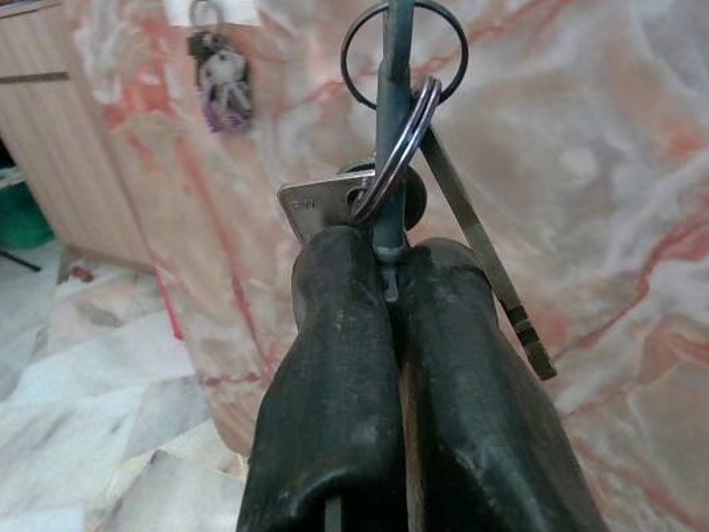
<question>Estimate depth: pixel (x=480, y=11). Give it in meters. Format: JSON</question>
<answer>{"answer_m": 0.347}</answer>
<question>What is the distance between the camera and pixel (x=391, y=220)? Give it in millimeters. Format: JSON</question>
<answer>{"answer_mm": 91}</answer>
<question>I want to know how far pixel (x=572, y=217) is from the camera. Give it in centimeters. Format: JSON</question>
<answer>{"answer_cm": 39.0}</answer>
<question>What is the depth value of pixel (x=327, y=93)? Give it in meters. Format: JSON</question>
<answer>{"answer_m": 0.437}</answer>
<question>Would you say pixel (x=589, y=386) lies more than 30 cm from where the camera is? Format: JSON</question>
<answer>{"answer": true}</answer>
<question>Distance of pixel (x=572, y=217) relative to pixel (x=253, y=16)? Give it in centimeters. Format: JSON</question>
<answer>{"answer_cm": 29.9}</answer>
